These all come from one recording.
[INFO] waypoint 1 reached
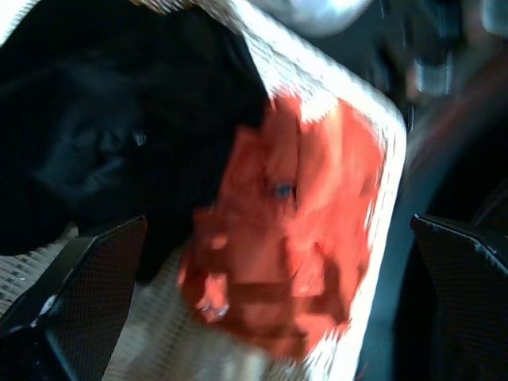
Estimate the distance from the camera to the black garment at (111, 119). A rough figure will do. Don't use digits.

twenty-two centimetres

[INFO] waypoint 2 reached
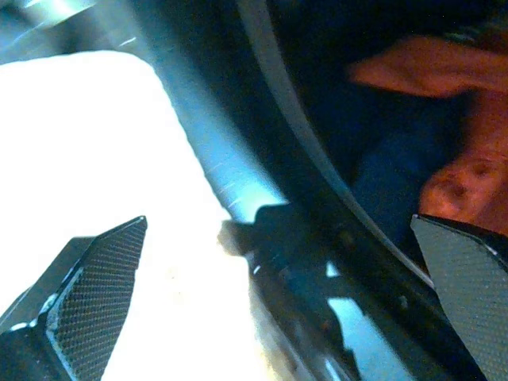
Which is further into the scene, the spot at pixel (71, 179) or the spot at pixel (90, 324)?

the spot at pixel (71, 179)

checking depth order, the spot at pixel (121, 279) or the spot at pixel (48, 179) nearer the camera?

the spot at pixel (121, 279)

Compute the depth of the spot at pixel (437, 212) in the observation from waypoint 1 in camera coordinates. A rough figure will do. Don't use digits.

twenty-four centimetres

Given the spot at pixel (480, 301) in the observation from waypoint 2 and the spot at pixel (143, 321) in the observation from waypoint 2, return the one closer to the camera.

the spot at pixel (480, 301) in the observation from waypoint 2

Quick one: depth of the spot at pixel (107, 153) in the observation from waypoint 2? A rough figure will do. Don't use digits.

twenty centimetres

